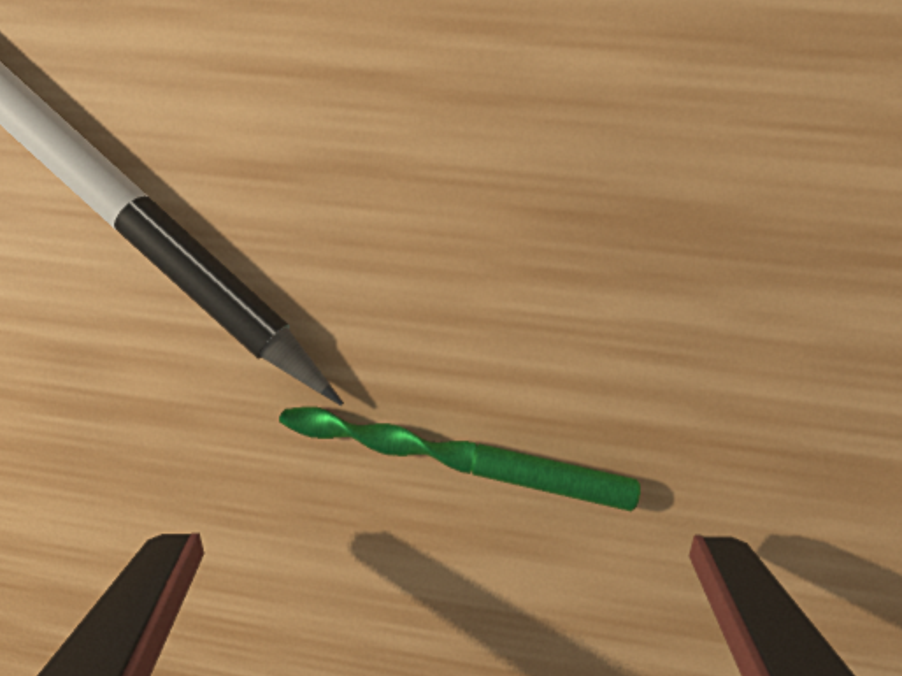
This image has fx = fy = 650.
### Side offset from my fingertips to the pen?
5.9 cm left

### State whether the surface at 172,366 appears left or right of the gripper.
Left

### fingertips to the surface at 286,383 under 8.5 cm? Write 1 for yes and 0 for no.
1

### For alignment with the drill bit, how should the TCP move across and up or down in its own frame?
0.5 cm right, 0.7 cm up

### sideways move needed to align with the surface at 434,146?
0.2 cm left

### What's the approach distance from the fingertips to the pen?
~3.3 cm

